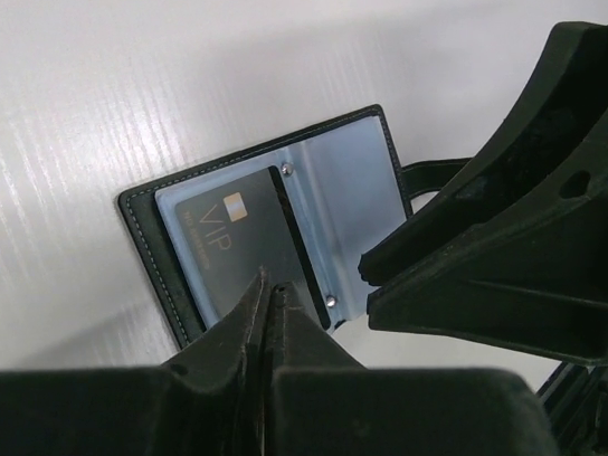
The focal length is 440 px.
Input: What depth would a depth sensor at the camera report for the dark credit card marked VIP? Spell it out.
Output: seven inches
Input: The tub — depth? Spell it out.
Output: no tub in this image
